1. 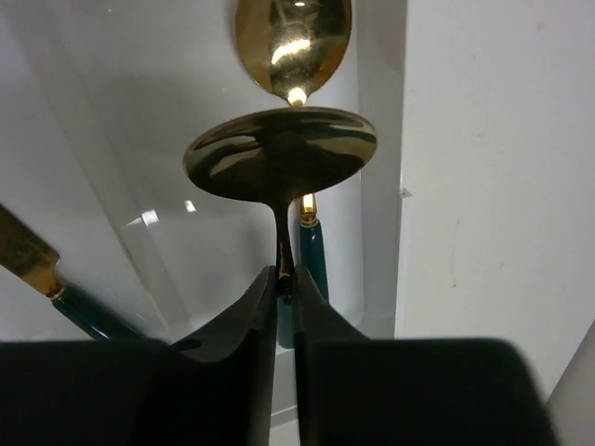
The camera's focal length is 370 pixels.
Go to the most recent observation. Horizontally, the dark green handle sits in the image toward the left.
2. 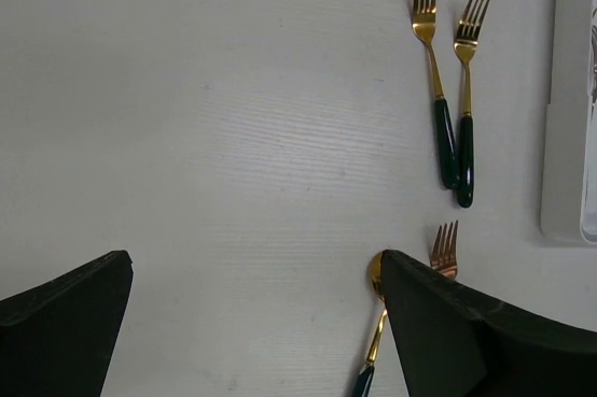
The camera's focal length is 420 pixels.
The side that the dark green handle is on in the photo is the right.
